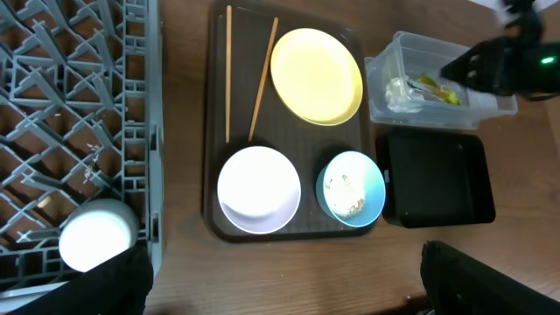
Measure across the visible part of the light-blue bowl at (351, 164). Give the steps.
Real span ≈ 11.9 cm
Edges: (327, 165), (378, 216)
Span in the image = √((378 − 327)² + (216 − 165)²) = 72 px
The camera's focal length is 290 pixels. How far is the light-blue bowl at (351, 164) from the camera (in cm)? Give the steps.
Depth = focal length × real span ÷ span in the image = 290 × 11.9 ÷ 72 = 47.9 cm
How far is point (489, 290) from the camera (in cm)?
6.5
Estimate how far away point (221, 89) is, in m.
0.447
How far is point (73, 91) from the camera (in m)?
0.354
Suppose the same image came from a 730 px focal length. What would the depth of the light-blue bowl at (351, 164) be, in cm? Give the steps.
Depth = focal length × real span ÷ span in the image = 730 × 11.9 ÷ 72 = 120.7 cm
